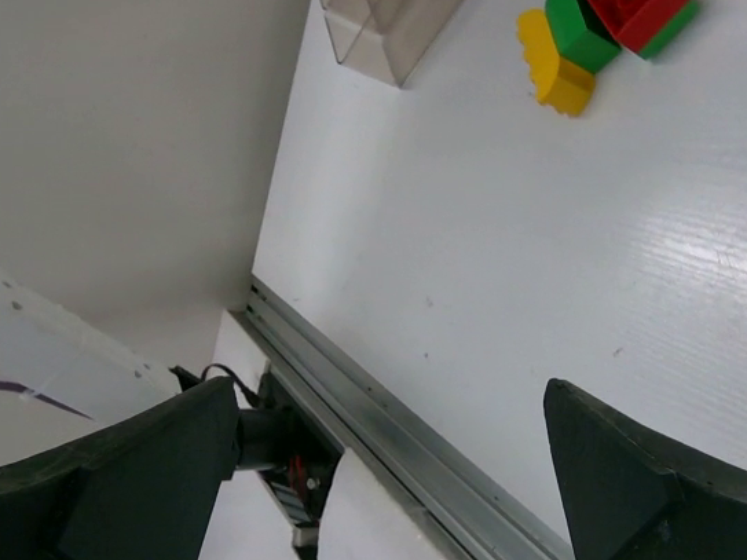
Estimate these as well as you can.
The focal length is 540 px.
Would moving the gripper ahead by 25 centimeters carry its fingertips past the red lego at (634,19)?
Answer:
Yes.
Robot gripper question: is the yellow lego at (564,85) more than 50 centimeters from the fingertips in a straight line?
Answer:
No.
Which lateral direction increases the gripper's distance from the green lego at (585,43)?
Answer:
left
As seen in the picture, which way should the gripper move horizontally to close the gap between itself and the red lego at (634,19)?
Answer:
right
